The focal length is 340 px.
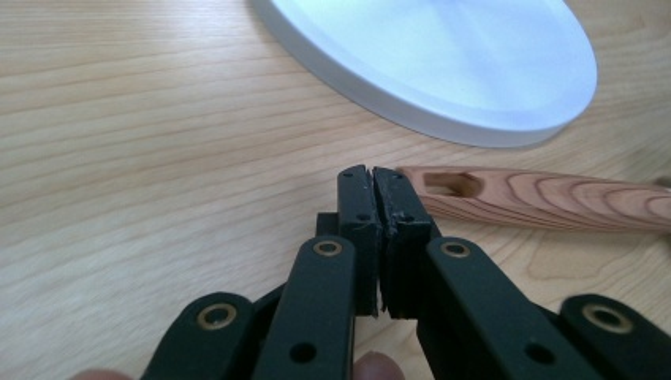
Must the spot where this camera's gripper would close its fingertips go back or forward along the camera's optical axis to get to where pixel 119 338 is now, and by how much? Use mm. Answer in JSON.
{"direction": "back", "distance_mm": 30}

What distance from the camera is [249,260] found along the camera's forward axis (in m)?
0.099

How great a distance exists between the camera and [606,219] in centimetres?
12.9

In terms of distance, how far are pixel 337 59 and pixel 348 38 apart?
17 millimetres

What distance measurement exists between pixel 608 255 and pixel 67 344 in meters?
0.187

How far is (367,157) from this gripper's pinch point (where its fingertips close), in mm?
23

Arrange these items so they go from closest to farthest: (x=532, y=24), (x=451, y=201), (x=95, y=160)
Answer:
(x=95, y=160), (x=451, y=201), (x=532, y=24)

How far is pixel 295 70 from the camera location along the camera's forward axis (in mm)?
142

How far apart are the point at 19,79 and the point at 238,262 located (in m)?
0.089

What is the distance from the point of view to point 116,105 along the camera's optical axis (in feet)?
0.364

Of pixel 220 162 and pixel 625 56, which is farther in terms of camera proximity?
pixel 625 56

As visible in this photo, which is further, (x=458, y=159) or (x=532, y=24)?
(x=532, y=24)

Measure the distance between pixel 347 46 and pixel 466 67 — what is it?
6.0 centimetres

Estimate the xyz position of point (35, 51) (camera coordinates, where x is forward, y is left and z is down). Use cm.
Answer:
(11.2, 9.9, -4.6)

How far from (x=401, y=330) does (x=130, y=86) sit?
0.388ft

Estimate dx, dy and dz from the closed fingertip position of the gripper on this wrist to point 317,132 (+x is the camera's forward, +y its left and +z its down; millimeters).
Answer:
(18, 17, -24)

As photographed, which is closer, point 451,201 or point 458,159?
point 451,201

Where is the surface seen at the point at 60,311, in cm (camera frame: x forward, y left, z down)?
(8.1, 6.5, 2.9)

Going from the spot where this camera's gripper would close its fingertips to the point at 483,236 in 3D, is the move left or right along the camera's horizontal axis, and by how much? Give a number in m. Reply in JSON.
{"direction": "right", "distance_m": 0.045}

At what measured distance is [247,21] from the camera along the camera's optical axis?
0.148 meters

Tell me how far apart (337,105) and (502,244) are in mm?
83

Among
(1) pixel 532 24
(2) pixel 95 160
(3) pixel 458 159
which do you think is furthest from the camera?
(1) pixel 532 24

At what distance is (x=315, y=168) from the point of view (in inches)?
4.77

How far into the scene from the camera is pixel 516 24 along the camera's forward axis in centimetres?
19.7

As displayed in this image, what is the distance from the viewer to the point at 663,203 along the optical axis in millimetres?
136

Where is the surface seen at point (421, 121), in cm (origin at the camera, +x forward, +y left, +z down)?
(13.9, -3.5, -2.8)

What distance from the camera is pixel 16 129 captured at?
0.323 ft
